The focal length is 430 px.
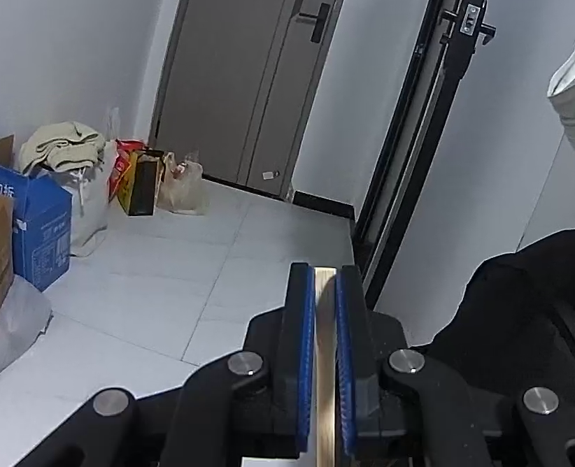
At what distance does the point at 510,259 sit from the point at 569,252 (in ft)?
0.214

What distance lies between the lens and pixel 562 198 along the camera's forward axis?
1.755 ft

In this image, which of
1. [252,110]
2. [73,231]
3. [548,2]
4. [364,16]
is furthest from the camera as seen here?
[252,110]

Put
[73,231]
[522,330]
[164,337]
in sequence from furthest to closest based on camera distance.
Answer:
[73,231], [164,337], [522,330]

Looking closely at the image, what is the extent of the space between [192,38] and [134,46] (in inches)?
14.35

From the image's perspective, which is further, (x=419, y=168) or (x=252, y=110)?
(x=252, y=110)

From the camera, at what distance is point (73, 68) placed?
140.2 centimetres

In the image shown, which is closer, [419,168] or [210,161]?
[419,168]

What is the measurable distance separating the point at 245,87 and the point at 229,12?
41.9 cm

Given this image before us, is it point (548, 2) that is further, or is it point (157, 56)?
point (157, 56)

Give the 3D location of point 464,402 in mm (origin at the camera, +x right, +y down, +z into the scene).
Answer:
(30, 31, 68)

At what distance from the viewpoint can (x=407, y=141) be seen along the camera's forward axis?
5.741 ft

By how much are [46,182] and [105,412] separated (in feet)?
4.107

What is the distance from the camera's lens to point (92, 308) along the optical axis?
1.160m

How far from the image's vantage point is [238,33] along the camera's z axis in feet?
6.821

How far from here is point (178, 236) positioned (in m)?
1.701

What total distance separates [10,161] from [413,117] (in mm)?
1559

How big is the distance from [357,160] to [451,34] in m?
1.596

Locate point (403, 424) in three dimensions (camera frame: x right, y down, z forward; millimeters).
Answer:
(20, 35, 71)

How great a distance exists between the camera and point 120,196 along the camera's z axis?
1.746 meters

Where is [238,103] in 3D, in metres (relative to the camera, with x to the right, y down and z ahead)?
(-0.267, -0.688, 2.232)

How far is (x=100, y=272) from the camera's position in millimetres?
1328

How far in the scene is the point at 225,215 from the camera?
201.6 cm
